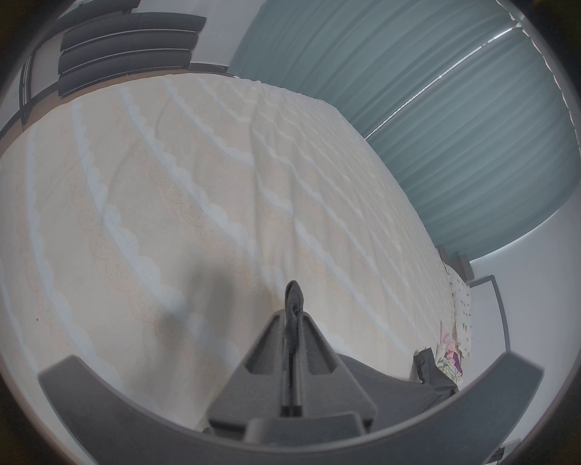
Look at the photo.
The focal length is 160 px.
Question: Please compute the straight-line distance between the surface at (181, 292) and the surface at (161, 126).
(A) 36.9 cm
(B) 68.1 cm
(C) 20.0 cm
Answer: (C) 20.0 cm

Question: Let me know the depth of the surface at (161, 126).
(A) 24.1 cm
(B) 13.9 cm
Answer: (B) 13.9 cm

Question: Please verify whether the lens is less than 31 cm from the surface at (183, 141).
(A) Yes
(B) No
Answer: (A) Yes

